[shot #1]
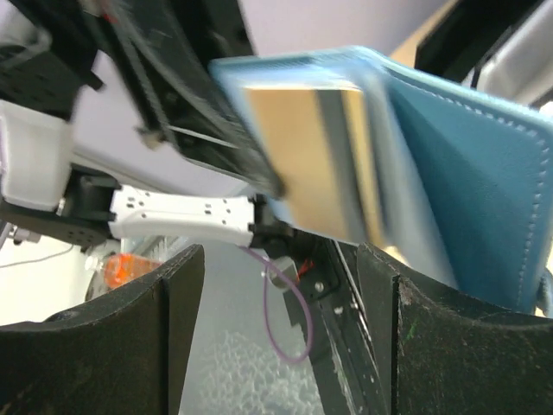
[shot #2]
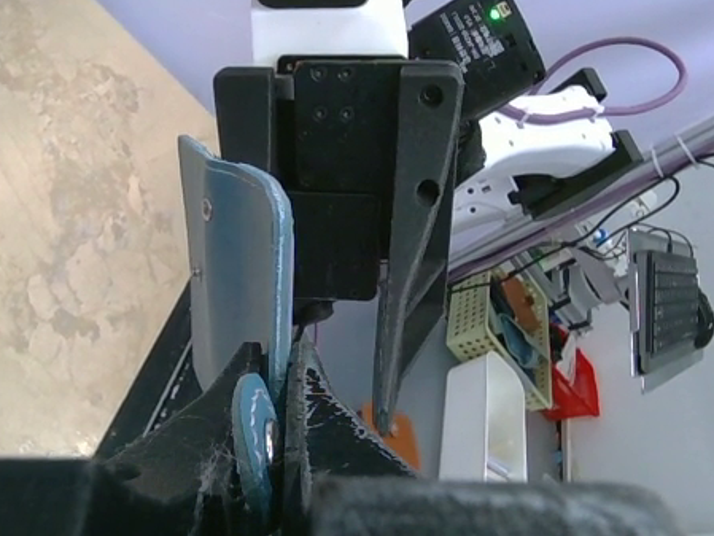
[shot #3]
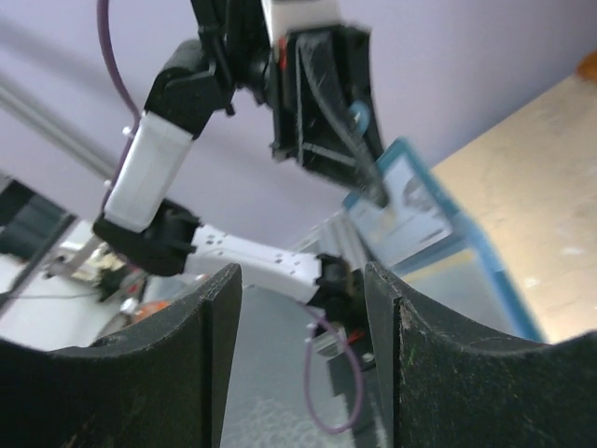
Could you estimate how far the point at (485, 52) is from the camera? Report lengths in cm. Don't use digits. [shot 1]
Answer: fifty centimetres
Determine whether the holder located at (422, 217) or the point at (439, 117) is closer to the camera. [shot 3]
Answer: the holder located at (422, 217)
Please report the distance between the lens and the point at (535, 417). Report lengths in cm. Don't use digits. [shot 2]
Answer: three hundred thirteen centimetres
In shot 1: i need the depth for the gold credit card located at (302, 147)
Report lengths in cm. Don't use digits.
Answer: fifteen centimetres
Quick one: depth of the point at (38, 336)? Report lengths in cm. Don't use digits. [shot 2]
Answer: fifty-two centimetres
